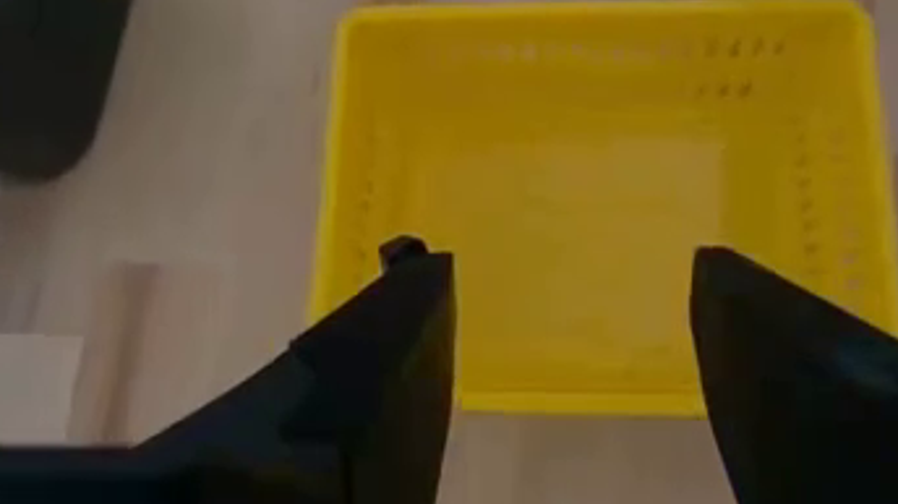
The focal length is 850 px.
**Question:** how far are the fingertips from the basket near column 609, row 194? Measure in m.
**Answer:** roughly 0.191 m

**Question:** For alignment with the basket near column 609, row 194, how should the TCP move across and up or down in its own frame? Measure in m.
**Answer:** 0.024 m to the right, 0.063 m down

